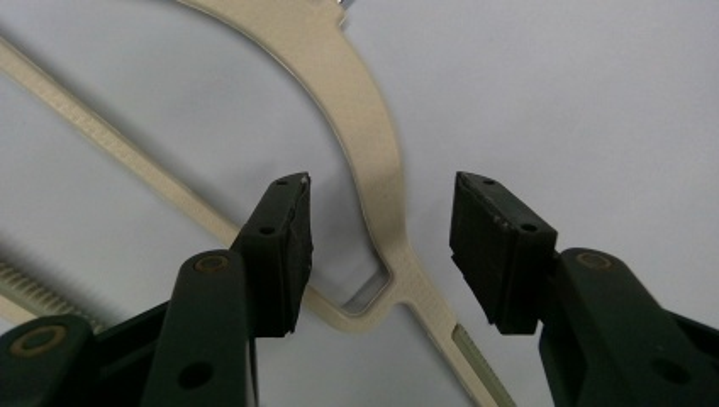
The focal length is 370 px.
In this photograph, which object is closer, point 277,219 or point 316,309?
point 277,219

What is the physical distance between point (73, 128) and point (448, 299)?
0.430ft

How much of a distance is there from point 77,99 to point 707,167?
0.220 m

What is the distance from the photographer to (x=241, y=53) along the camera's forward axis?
10.8 cm

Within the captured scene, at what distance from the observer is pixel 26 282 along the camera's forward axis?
0.359ft

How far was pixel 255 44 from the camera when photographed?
0.356ft

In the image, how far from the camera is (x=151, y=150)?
109mm

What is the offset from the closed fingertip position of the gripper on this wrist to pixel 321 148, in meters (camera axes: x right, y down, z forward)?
(-0.022, -0.020, 0.006)

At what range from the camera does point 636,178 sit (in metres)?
0.139

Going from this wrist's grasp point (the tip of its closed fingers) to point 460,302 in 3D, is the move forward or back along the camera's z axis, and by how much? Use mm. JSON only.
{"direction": "forward", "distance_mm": 24}

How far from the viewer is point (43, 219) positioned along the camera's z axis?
108 mm

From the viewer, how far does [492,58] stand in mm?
121

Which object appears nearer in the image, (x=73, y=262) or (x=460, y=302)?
(x=73, y=262)

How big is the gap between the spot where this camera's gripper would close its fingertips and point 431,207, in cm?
2.2

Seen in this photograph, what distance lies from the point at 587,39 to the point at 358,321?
12.5 centimetres

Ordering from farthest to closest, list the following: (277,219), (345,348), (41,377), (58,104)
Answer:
(345,348)
(58,104)
(277,219)
(41,377)

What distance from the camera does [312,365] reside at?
0.131 meters

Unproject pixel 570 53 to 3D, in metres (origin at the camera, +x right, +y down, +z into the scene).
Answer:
(0.072, -0.052, 0.125)

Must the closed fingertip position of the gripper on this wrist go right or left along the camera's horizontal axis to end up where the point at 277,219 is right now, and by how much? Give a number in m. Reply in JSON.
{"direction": "left", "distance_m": 0.024}

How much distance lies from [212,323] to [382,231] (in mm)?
80

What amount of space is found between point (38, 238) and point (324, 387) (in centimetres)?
10.3

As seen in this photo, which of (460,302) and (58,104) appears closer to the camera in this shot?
(58,104)

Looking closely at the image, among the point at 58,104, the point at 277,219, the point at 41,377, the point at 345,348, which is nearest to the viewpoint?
the point at 41,377

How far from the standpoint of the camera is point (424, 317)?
128 millimetres

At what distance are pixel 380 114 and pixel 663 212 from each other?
121mm

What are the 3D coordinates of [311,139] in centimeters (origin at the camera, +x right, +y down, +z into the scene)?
(-1.5, -2.0, 11.6)

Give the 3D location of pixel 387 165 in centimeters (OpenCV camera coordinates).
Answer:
(0.9, -1.2, 11.9)
